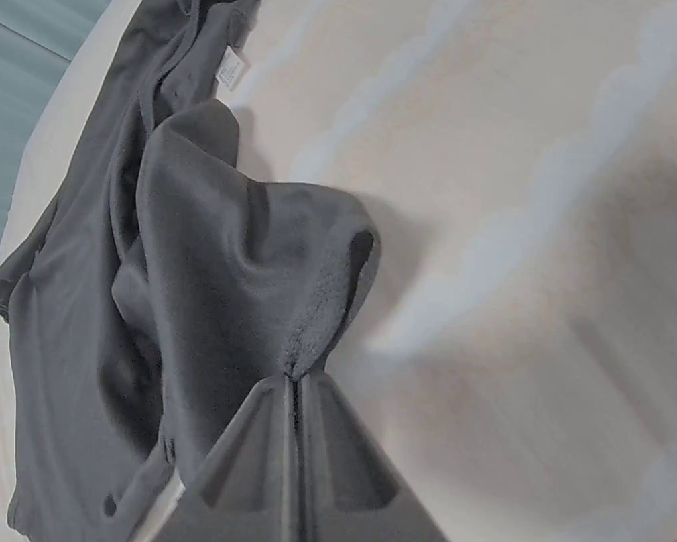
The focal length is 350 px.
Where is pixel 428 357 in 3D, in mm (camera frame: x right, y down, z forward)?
(25, 25, 99)

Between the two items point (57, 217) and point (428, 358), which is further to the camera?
point (57, 217)

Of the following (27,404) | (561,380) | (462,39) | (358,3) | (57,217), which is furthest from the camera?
(57,217)

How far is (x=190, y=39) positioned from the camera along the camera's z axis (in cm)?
19.4

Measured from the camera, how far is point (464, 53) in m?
0.105

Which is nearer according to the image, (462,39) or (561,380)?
(561,380)

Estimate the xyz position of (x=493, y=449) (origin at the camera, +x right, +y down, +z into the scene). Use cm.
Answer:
(4.0, 4.7, 8.5)

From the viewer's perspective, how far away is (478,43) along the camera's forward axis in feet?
0.337

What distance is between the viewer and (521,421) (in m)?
0.083

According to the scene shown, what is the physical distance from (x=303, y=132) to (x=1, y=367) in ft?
2.019

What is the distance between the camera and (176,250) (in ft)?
0.374

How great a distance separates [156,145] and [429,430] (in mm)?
136

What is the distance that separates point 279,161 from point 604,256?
0.401ft

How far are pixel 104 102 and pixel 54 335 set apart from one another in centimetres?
23.4

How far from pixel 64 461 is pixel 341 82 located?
314 mm

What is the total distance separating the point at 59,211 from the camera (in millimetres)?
309

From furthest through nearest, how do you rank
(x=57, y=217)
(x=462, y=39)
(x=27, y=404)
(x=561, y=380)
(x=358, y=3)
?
(x=57, y=217)
(x=27, y=404)
(x=358, y=3)
(x=462, y=39)
(x=561, y=380)

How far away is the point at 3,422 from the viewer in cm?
34.6

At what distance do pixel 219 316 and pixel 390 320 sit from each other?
5.7 cm

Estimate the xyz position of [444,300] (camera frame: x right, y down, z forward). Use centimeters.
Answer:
(3.0, 0.9, 9.9)

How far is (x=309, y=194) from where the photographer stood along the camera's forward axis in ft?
0.385

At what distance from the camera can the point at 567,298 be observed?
0.270ft

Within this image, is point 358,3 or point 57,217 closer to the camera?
point 358,3
